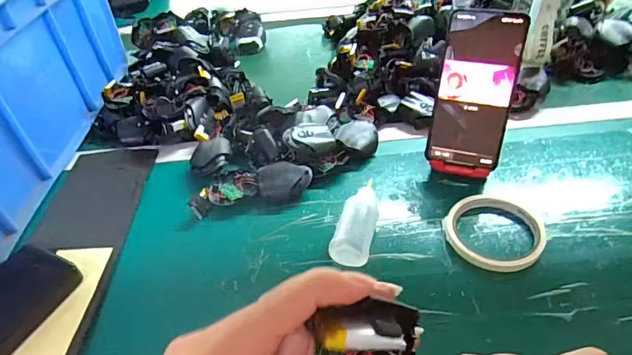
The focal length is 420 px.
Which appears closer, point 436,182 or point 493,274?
point 493,274

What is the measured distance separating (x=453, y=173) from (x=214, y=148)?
0.950ft

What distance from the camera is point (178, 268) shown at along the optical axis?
0.42m

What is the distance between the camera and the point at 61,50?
22.69 inches

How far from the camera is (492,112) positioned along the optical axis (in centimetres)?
45.1

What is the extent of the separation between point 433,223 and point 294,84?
511mm

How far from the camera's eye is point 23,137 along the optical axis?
48.6cm

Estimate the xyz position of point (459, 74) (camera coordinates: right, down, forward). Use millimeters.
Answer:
(153, -110, 452)

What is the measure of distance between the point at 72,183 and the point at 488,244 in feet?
1.61

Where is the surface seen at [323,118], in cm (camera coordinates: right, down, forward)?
(0.9, -7.7, 55.4)

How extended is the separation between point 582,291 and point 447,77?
24.4 cm

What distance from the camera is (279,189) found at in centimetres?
47.2

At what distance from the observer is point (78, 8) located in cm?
62.0

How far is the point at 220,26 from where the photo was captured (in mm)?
843

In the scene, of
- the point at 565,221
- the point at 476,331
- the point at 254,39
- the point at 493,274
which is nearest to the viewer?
the point at 476,331

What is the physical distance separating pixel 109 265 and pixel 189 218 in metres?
0.09

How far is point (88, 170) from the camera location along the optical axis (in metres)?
0.54

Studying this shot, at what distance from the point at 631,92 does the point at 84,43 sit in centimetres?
81.4

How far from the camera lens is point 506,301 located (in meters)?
0.38

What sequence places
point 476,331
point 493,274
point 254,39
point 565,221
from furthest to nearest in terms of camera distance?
point 254,39
point 565,221
point 493,274
point 476,331

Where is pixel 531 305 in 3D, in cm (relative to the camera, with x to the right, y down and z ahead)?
(19.1, 11.3, 37.3)
